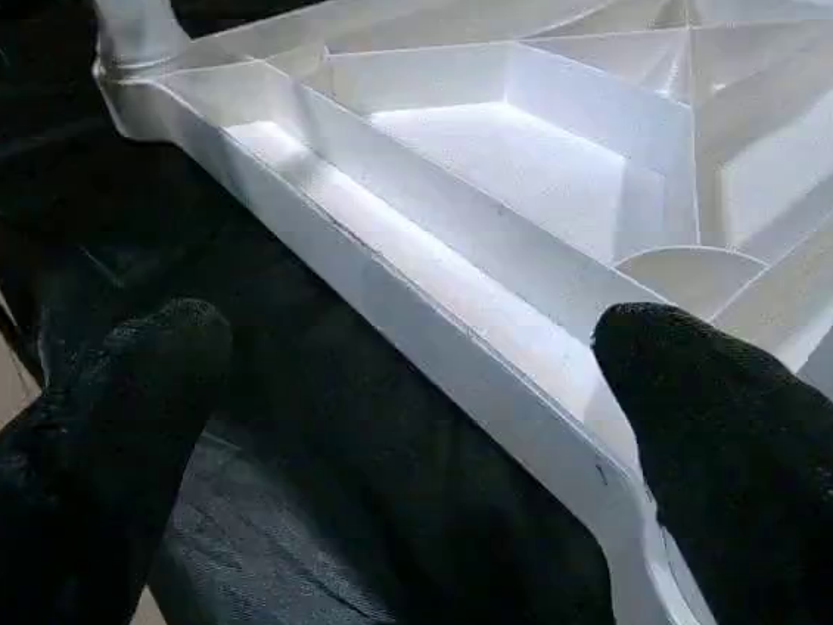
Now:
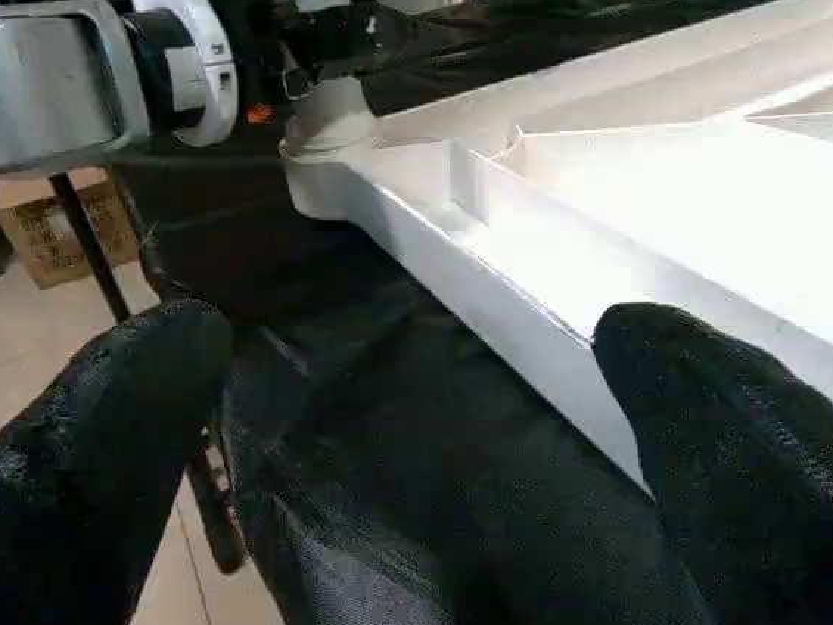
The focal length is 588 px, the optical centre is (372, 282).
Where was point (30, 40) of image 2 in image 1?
out of view
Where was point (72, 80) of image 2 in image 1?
out of view
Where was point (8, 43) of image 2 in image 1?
out of view
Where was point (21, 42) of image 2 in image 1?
out of view
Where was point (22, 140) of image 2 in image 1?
out of view
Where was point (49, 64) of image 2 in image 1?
out of view
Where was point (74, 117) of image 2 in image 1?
out of view
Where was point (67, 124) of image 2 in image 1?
out of view
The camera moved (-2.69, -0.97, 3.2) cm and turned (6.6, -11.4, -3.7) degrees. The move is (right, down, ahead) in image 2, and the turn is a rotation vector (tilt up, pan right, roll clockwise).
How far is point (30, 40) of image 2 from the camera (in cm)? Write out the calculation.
In image 1: out of view, so can't triangulate
Depth by eye ≈ 18.3 cm
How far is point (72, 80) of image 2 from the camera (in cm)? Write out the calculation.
In image 1: out of view, so can't triangulate
Depth by eye ≈ 19.4 cm
